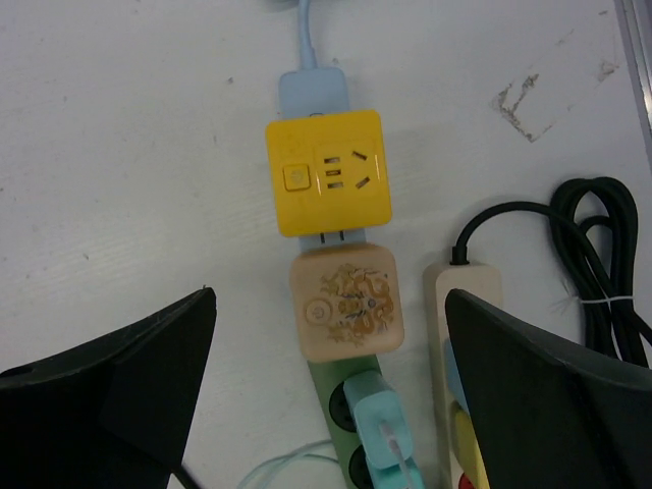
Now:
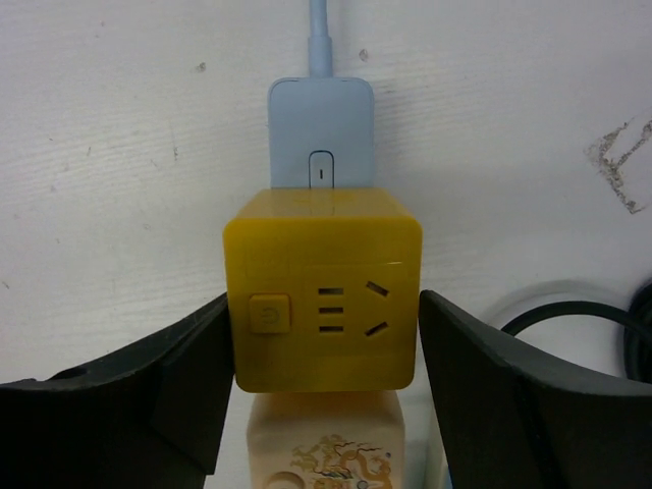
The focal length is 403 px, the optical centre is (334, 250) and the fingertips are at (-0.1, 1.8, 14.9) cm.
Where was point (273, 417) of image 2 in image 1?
[304, 256]
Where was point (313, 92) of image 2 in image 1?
[306, 78]
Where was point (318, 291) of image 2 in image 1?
[324, 160]
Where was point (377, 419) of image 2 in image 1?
[373, 249]
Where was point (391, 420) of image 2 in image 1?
[383, 248]
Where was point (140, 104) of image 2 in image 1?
[187, 108]
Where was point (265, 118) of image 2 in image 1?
[276, 107]
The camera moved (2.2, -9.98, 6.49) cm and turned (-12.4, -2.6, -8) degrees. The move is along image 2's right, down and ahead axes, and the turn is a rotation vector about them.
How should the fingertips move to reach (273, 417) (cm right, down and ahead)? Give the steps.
In image 1: (304, 256)
Lens distortion: small
Without the rotation = (304, 256) rotated by (12.4, 2.6, 8) degrees = (328, 165)
Disparity in y = 165 - 417 = -252 px
Pixels from centre = 165 - 250 = -85 px
Depth = (focal length * move down - pixels from centre * move ahead) / disparity = (403 * (-9.98) - (-85) * 6.49) / (-252) = (-4021.94 - (-551.65)) / (-252) = -3470.29 / (-252) = 13.8 cm
Right of the camera = (x - centre x) * depth / focal length = (273 - 334) * 13.8 / 403 = -2.1 cm
Down from the camera = (y - centre y) * depth / focal length = (417 - 250) * 13.8 / 403 = 5.7 cm
Offset = (right, down, depth) - fingertips = (-2.1, 5.7, 13.8) - (-0.1, 1.8, 14.9) = (-2.0, 3.9, -1.1) cm
Between the fingers? maybe
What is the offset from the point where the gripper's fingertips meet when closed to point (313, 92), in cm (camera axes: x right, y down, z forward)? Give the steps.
In image 1: (306, 78)
Lens distortion: small
Without the rotation = (306, 78) rotated by (12.4, 2.6, 8) degrees = (356, -38)
Disparity in y = -38 - 92 = -130 px
Pixels from centre = -38 - 250 = -288 px
Depth = (focal length * move down - pixels from centre * move ahead) / disparity = (403 * (-9.98) - (-288) * 6.49) / (-130) = (-4021.94 - (-1869.12)) / (-130) = -2152.82 / (-130) = 16.6 cm
Right of the camera = (x - centre x) * depth / focal length = (313 - 334) * 16.6 / 403 = -0.9 cm
Down from the camera = (y - centre y) * depth / focal length = (92 - 250) * 16.6 / 403 = -6.5 cm
Offset = (right, down, depth) - fingertips = (-0.9, -6.5, 16.6) - (-0.1, 1.8, 14.9) = (-0.8, -8.3, 1.7) cm
Between the fingers? no
